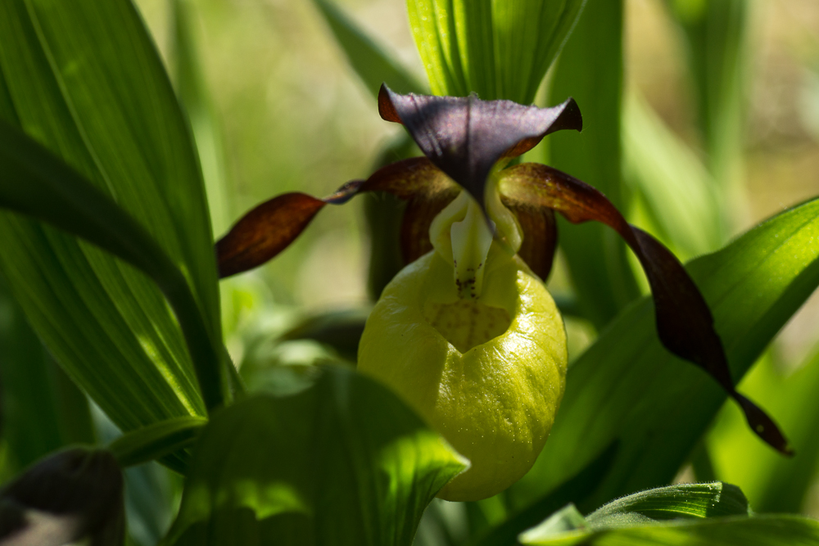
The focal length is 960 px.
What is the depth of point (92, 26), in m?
0.120
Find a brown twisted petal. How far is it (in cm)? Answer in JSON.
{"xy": [660, 273], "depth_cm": 13.2}
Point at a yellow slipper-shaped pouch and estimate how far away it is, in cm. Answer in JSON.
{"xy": [472, 364], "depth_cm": 12.6}
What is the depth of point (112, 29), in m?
0.118
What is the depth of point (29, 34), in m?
0.122
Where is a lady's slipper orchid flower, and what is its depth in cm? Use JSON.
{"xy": [486, 282], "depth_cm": 14.2}
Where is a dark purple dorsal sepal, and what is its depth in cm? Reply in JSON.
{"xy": [473, 131], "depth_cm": 10.7}
